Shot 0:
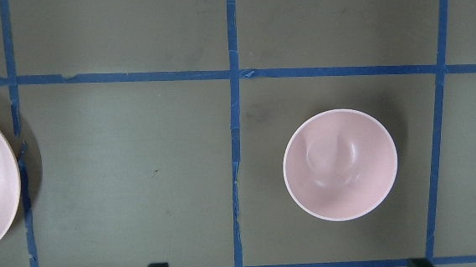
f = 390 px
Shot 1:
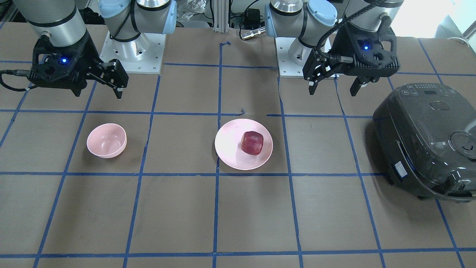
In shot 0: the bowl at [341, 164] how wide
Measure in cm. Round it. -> 12
